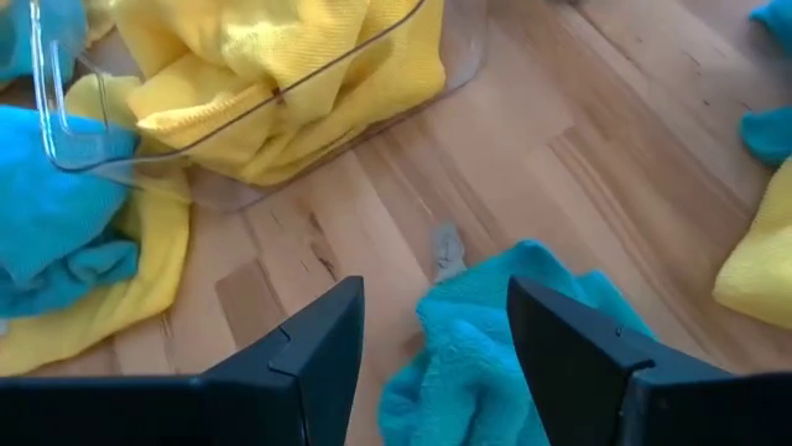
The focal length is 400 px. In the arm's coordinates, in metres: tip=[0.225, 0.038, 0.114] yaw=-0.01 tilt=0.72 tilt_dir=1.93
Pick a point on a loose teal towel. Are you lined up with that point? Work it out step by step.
Loose teal towel: at (495, 361)
Spot straight below the gripper: (485, 321)
Error right in the image: about 0.005 m
Error up in the image: about -0.020 m
Image right, in the arm's axes = (cos(yaw), sin(yaw)) = (cos(-0.01), sin(-0.01)) = (1.000, -0.010)
Image up, in the arm's axes = (-sin(yaw), cos(yaw)) = (0.010, 1.000)
Move = error right * image right + error up * image up = 0.005 * (1.000, -0.010) + (-0.020) * (0.010, 1.000) = (0.005, -0.020) m
Target = tip + move = (0.225, 0.038) + (0.005, -0.020) = (0.230, 0.018) m
Length of the move = sqrt(0.005^2 + (-0.020)^2) = 0.021 m
Lined up (within 0.02 m)? 0.021 >= 0.02, so no
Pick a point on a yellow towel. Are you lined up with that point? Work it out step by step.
Yellow towel: at (266, 74)
Spot straight below the gripper: (485, 321)
Error right in the image: about -0.100 m
Error up in the image: about 0.125 m
Image right, in the arm's axes = (cos(yaw), sin(yaw)) = (cos(-0.01), sin(-0.01)) = (1.000, -0.010)
Image up, in the arm's axes = (-sin(yaw), cos(yaw)) = (0.010, 1.000)
Move = error right * image right + error up * image up = -0.100 * (1.000, -0.010) + 0.125 * (0.010, 1.000) = (-0.099, 0.126) m
Target = tip + move = (0.225, 0.038) + (-0.099, 0.126) = (0.126, 0.164) m
Length of the move = sqrt((-0.099)^2 + 0.126^2) = 0.160 m
Lined up (within 0.02 m)? 0.160 >= 0.02, so no
